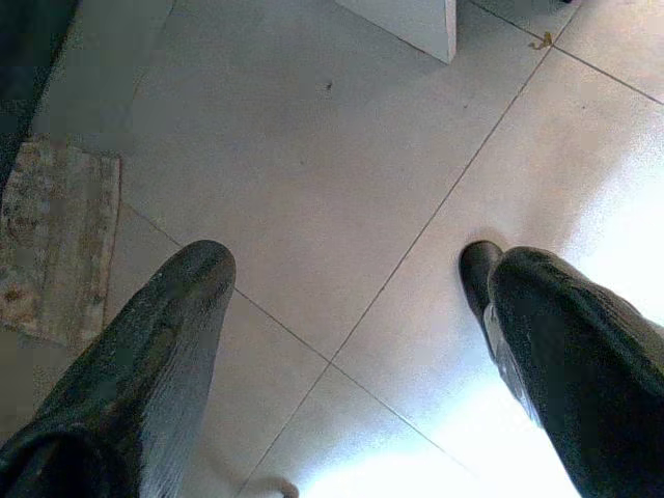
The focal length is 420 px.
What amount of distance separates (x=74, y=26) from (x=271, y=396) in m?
0.84

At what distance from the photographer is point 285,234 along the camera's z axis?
0.73 metres

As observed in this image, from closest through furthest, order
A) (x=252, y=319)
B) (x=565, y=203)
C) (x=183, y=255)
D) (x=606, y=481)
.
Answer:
(x=606, y=481) → (x=183, y=255) → (x=565, y=203) → (x=252, y=319)

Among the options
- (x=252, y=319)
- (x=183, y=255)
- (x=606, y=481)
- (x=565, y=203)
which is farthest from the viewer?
(x=252, y=319)

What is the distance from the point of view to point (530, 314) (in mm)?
87

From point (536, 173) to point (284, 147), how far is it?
398mm

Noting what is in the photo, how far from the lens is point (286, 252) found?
2.407 feet

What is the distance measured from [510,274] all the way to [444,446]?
0.68 meters

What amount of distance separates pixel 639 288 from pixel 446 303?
26.6 centimetres

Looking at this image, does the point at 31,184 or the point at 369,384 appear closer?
the point at 369,384

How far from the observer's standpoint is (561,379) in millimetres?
77

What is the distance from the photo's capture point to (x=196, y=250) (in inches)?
3.78

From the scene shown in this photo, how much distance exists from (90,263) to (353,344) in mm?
576

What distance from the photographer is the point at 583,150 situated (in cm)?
60.1

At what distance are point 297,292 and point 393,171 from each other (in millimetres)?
260

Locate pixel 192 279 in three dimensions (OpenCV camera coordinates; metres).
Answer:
(-0.028, 0.006, 0.082)

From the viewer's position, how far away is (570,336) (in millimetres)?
74

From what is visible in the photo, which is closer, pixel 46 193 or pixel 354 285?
pixel 354 285

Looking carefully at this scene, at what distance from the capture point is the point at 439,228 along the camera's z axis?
0.66 metres

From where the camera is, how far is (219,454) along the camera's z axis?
0.82 metres

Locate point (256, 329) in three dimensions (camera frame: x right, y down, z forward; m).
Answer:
(-0.142, 0.147, 0.766)

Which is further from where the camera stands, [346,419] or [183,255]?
[346,419]

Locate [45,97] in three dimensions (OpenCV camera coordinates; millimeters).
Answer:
(-612, -318, 893)
